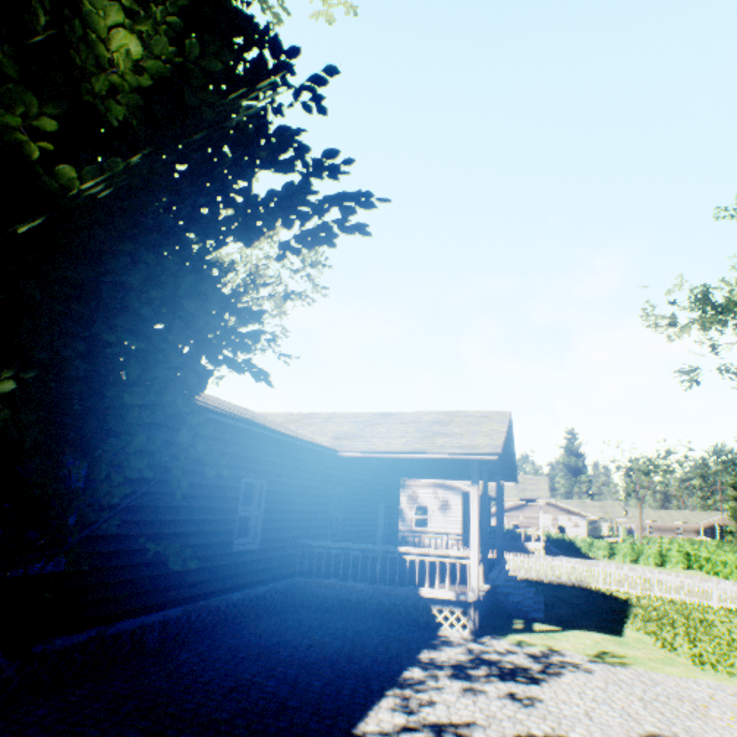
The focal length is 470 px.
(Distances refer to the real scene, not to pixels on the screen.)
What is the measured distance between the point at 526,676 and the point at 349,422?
9.88m

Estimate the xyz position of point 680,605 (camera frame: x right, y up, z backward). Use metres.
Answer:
(13.74, -10.46, -19.32)

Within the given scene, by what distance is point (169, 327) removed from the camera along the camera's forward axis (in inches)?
103

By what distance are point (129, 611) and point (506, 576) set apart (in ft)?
39.6

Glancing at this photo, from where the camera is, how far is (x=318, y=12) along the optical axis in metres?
4.19

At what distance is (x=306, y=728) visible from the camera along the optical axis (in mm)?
5872

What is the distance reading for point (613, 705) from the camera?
25.0ft

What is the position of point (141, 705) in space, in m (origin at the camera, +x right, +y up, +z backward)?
(-2.90, -4.34, -6.13)

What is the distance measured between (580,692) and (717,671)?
201 inches

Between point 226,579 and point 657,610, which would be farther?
point 657,610

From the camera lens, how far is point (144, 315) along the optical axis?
2606 mm

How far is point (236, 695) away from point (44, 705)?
2300mm

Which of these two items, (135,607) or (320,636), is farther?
(320,636)

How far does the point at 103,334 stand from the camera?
1.80 m

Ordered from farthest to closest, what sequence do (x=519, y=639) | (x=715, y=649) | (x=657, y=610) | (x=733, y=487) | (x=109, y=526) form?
(x=733, y=487)
(x=657, y=610)
(x=715, y=649)
(x=519, y=639)
(x=109, y=526)

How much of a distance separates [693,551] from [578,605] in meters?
37.3

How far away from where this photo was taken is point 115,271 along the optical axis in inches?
75.1

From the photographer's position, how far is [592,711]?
729 centimetres

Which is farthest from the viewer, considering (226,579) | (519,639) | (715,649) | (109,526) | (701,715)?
(715,649)

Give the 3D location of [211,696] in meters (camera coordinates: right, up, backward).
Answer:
(-2.14, -4.52, -6.49)

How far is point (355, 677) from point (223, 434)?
5.39 metres

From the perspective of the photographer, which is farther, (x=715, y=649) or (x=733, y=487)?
(x=733, y=487)

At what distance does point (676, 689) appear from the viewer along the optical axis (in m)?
8.74
